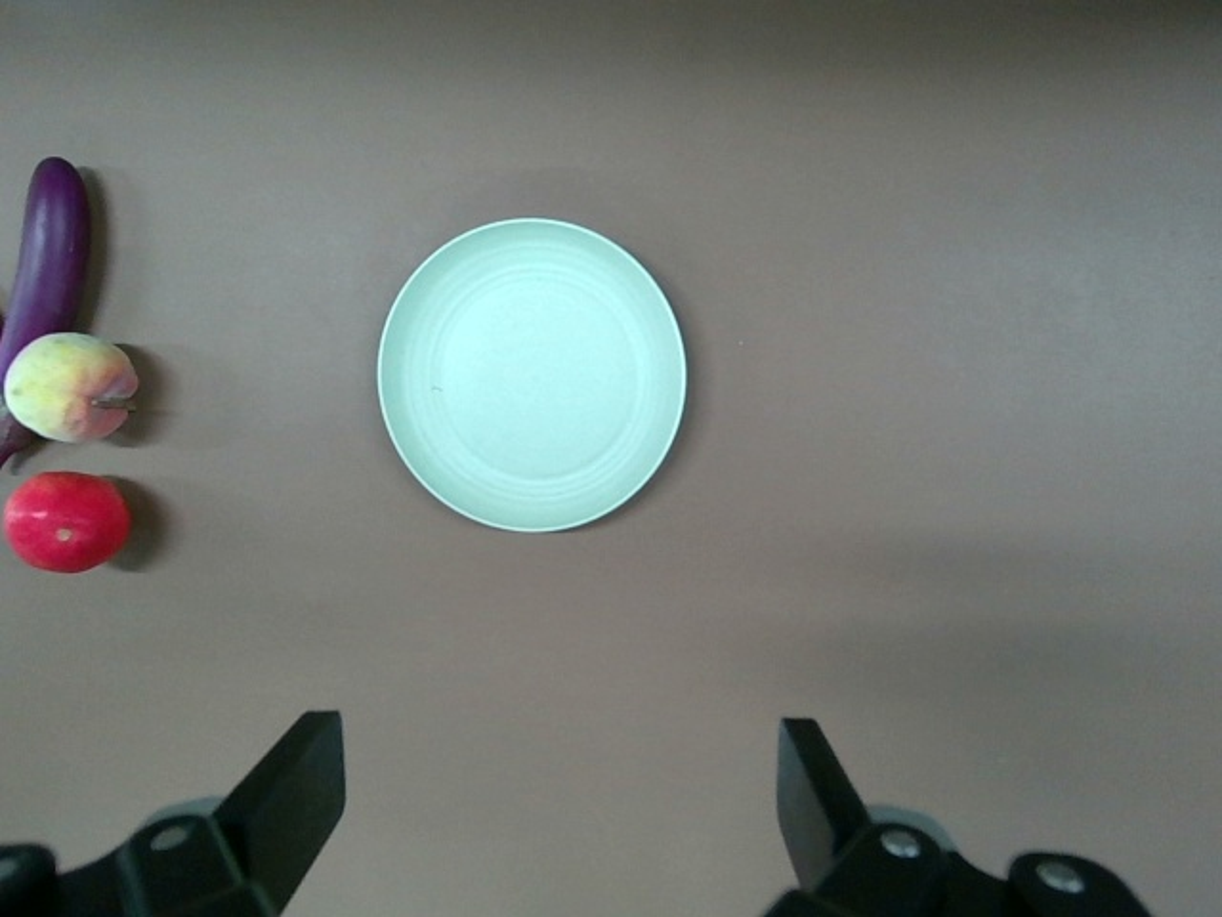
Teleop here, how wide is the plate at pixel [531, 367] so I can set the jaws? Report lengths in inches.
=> 9 inches
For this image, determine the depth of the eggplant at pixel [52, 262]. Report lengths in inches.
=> 21 inches
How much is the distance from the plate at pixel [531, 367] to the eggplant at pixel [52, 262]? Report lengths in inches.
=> 14 inches
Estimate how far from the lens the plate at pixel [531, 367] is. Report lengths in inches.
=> 22 inches
